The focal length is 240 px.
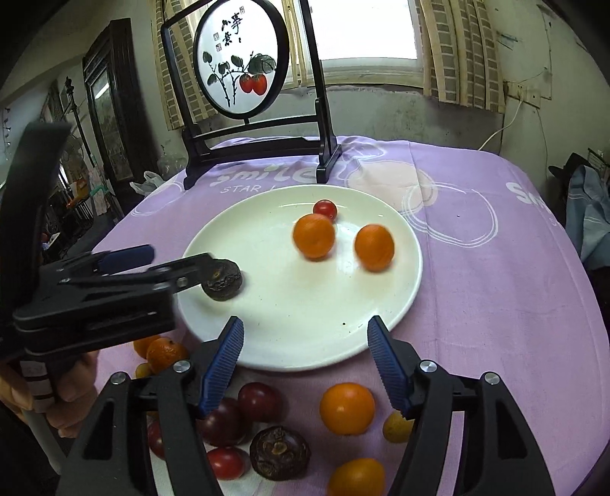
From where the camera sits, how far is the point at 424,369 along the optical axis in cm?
7.2

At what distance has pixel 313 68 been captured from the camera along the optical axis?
0.31 m

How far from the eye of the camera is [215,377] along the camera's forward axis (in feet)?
0.25

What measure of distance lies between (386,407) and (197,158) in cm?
62.2

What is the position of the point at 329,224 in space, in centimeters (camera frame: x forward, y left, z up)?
(24.4, -2.4, 3.7)

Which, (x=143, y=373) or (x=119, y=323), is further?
(x=143, y=373)

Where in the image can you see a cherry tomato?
(325, 209)

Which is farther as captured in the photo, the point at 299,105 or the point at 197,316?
the point at 299,105

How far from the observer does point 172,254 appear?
31.3 centimetres

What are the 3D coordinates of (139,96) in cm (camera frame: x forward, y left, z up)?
(97.4, 111.1, 109.0)

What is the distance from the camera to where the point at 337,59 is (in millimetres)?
746

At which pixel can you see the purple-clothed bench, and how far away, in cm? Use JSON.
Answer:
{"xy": [496, 267], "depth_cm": 19.9}

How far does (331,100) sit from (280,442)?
3.636 feet

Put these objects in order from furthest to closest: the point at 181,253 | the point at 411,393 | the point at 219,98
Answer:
1. the point at 219,98
2. the point at 181,253
3. the point at 411,393

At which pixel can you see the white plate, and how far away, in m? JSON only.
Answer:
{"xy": [267, 343], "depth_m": 0.190}

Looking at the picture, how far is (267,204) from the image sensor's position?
32.1 centimetres

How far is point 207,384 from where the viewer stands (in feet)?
0.23

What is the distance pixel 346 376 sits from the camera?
167 mm

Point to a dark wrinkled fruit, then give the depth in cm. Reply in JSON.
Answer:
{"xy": [222, 280], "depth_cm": 22.0}

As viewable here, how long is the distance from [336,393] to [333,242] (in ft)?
0.51

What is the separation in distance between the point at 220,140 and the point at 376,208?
1216 millimetres
